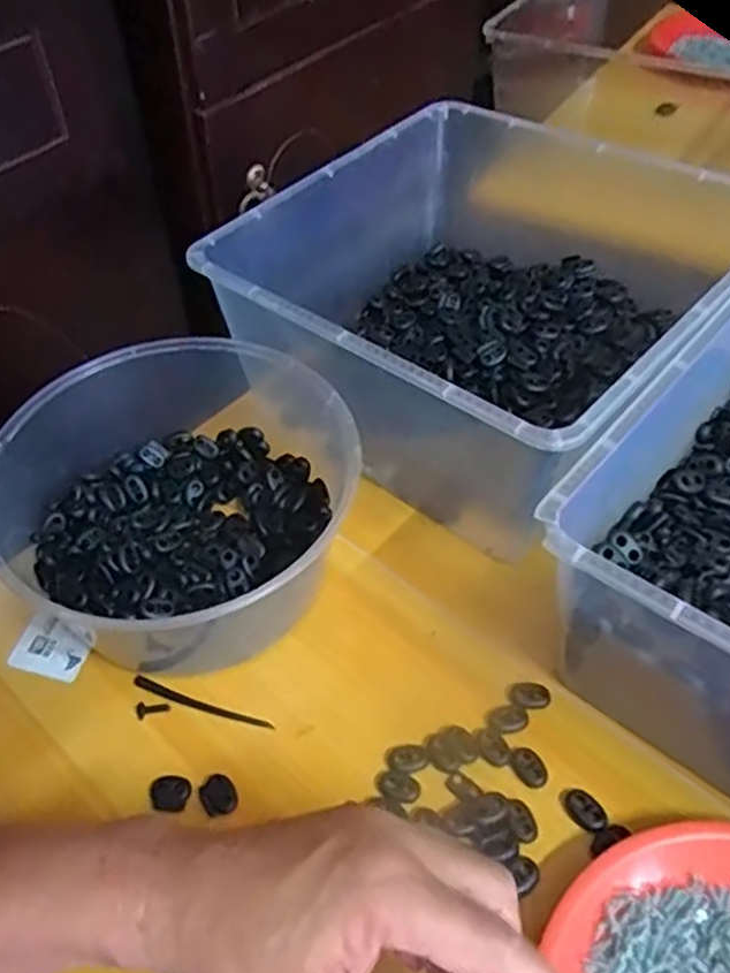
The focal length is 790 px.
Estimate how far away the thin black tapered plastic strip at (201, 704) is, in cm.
47.4
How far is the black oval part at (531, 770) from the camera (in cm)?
42.2
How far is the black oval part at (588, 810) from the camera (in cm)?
40.7
